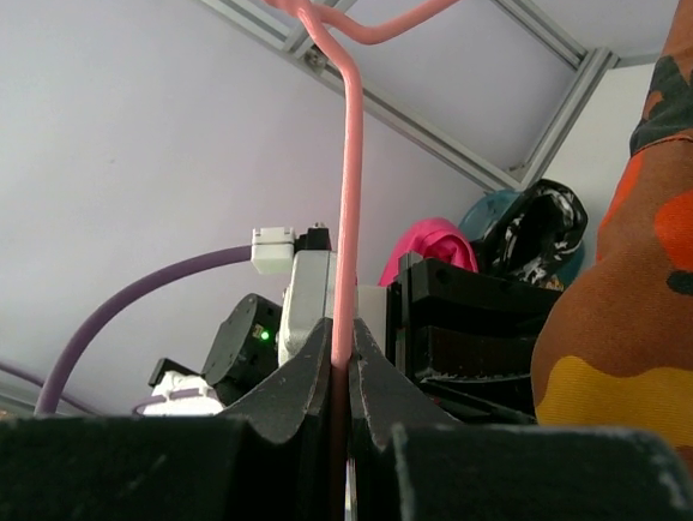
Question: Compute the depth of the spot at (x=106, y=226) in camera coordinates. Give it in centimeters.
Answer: around 75.9 centimeters

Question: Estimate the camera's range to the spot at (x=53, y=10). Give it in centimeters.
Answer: around 66.1 centimeters

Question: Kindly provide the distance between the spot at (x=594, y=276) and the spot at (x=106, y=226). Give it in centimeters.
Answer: around 76.2 centimeters

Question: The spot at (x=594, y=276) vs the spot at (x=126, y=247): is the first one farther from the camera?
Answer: no

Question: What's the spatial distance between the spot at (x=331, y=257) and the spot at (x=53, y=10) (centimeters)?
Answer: around 72.3 centimeters

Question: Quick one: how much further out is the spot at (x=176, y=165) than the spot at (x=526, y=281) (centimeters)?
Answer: around 16.2 centimeters

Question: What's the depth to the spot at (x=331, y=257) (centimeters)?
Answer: around 17.8 centimeters

